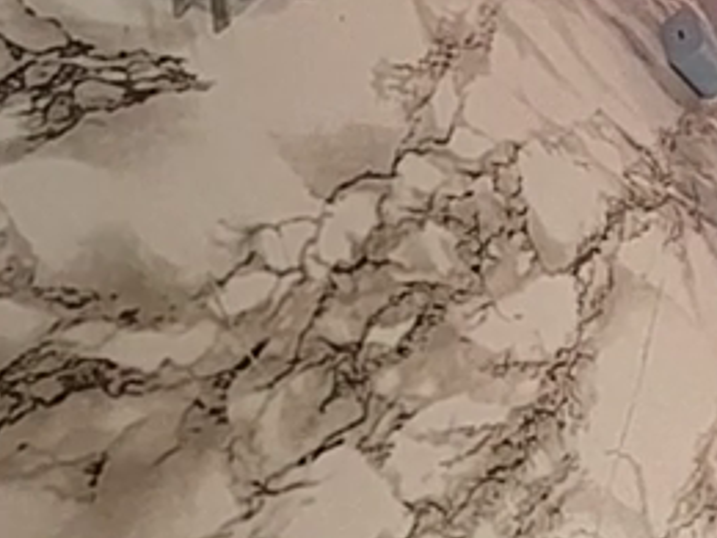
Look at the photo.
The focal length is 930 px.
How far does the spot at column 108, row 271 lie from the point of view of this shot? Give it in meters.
0.198 meters from the camera.

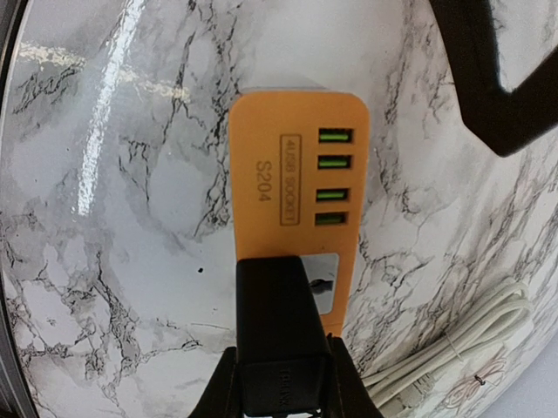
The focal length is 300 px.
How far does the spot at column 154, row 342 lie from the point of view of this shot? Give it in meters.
0.164 meters from the camera.

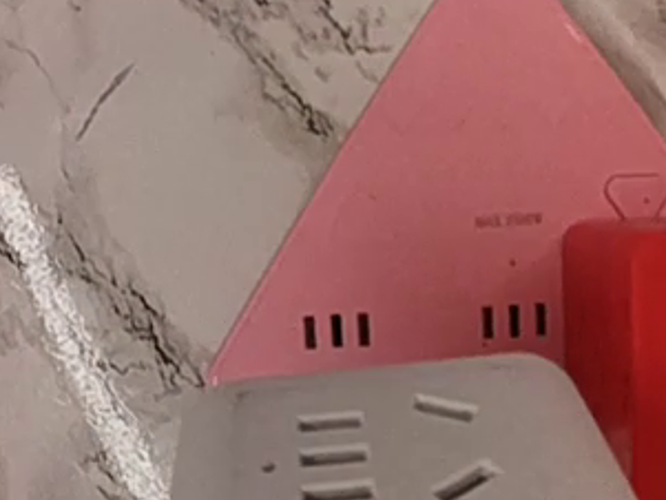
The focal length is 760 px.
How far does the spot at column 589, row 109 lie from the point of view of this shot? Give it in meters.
0.170 meters from the camera.

